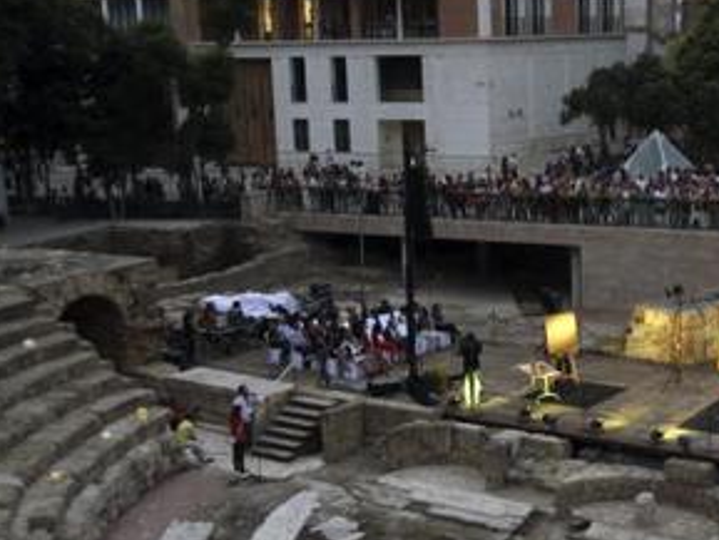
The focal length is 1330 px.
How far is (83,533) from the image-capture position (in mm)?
20107

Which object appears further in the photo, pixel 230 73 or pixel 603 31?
pixel 603 31

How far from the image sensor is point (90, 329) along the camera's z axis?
2993cm

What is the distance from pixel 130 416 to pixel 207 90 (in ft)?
62.2

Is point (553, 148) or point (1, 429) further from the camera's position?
point (553, 148)

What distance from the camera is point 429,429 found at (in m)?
23.5

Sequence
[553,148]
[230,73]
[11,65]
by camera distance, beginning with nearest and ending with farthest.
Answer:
[11,65]
[230,73]
[553,148]

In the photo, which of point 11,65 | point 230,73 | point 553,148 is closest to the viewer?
point 11,65

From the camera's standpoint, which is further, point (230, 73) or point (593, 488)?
point (230, 73)

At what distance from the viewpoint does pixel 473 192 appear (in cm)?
3748

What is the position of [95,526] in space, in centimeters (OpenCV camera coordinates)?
(-381, 381, 2067)

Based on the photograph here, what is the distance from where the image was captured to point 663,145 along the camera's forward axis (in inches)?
1467

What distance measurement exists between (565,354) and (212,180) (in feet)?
66.5

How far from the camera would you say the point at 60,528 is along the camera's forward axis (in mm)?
19625

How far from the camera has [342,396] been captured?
2545 centimetres

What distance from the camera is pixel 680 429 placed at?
72.1ft

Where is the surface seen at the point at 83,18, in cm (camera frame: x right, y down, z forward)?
(-765, -714, 4014)

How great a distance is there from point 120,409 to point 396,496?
547 cm

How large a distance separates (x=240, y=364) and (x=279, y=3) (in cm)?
2739

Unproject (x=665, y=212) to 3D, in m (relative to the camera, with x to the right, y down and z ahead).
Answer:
(7.91, -1.51, 33.76)

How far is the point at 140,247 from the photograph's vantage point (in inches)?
1547

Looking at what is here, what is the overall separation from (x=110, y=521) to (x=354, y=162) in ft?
84.6

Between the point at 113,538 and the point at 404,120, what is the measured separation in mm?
31929
